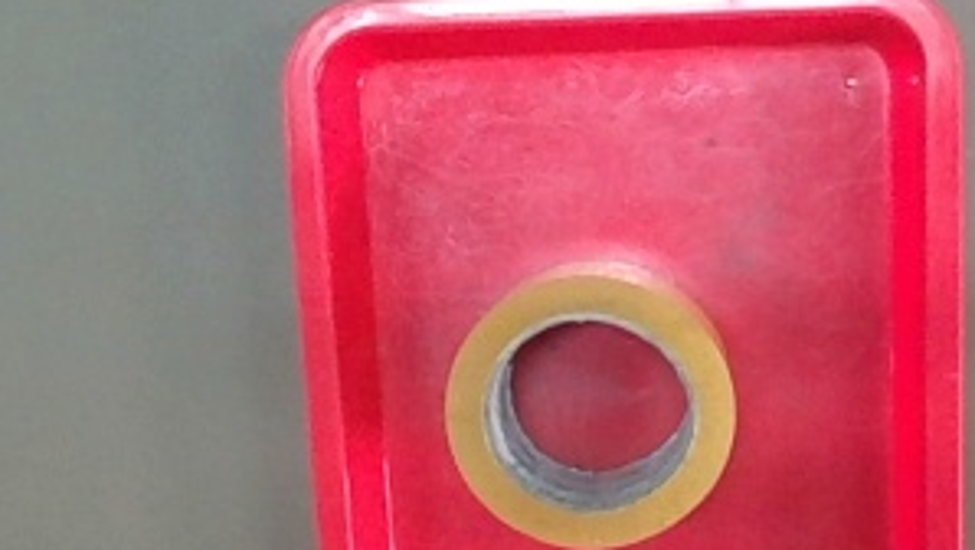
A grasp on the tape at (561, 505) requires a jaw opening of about 4.4 inches.
